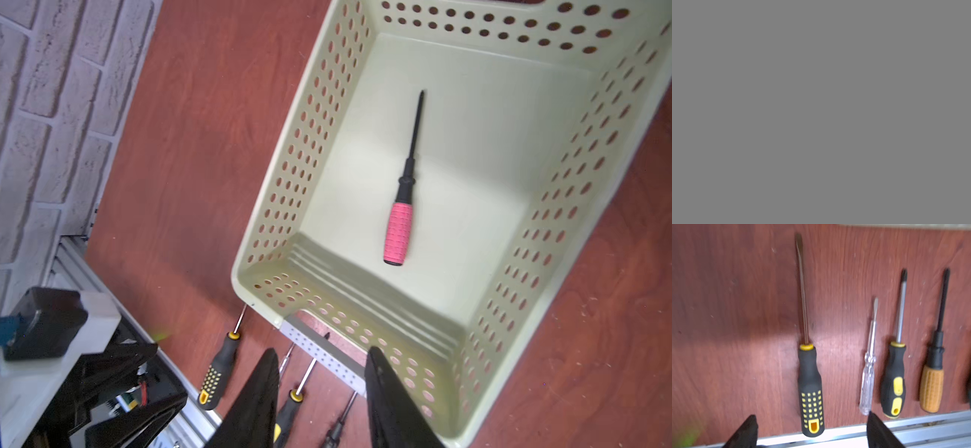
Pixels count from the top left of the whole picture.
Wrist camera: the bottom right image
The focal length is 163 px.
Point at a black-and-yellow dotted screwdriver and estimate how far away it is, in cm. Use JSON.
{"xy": [810, 378], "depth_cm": 16.5}
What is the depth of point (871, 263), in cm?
16.6
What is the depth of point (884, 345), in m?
0.19
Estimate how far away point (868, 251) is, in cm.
16.3
